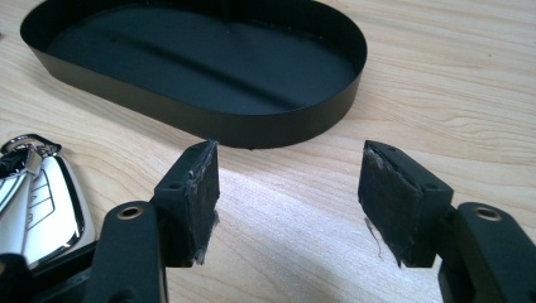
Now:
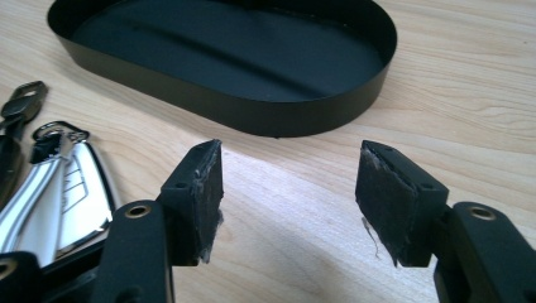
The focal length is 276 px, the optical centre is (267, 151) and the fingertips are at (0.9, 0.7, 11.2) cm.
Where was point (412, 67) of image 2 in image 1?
[384, 78]
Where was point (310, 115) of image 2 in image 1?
[282, 127]
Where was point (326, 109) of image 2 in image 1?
[301, 120]
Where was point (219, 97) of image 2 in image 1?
[192, 110]
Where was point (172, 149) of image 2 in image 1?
[146, 162]
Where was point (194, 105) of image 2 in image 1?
[170, 117]
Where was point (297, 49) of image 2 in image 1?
[274, 61]
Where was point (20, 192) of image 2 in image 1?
out of view
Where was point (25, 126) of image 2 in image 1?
out of view
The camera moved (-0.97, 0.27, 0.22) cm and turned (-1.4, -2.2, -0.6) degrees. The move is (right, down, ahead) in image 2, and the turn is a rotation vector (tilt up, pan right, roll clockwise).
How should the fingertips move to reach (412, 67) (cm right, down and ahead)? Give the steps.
Match in image 1: (384, 78)
Lens distortion: small
Corrected for the turn = (384, 78) rotated by (1.4, 2.2, 0.6) degrees = (398, 71)
Shift in x = 398 - 412 = -14 px
Pixels from centre = 398 - 267 = 131 px
Depth = (focal length * move right - pixels from centre * move ahead) / shift = (276 * (-0.97) - 131 * 0.22) / (-14) = (-267.72 - 28.82) / (-14) = -296.54 / (-14) = 21.2 cm
Right of the camera ~ 11.3 cm
Down from the camera ~ -6.5 cm
From the fingertips = (right, down, depth) - fingertips = (11.3, -6.5, 21.2) - (0.9, 0.7, 11.2) = (10.4, -7.2, 10.0) cm
Would closing now pinch that exact spot? no
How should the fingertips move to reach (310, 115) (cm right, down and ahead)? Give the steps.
Match in image 1: (282, 127)
Lens distortion: small
Corrected for the turn = (282, 127) rotated by (1.4, 2.2, 0.6) degrees = (293, 120)
Shift in x = 293 - 310 = -17 px
Pixels from centre = 293 - 267 = 26 px
Depth = (focal length * move right - pixels from centre * move ahead) / shift = (276 * (-0.97) - 26 * 0.22) / (-17) = (-267.72 - 5.72) / (-17) = -273.44 / (-17) = 16.1 cm
Right of the camera = (x - centre x) * depth / focal length = (310 - 267) * 16.1 / 276 = 2.5 cm
Down from the camera = (y - centre y) * depth / focal length = (115 - 151) * 16.1 / 276 = -2.1 cm
From the fingertips = (right, down, depth) - fingertips = (2.5, -2.1, 16.1) - (0.9, 0.7, 11.2) = (1.6, -2.8, 4.9) cm
Would closing now pinch that exact spot? no
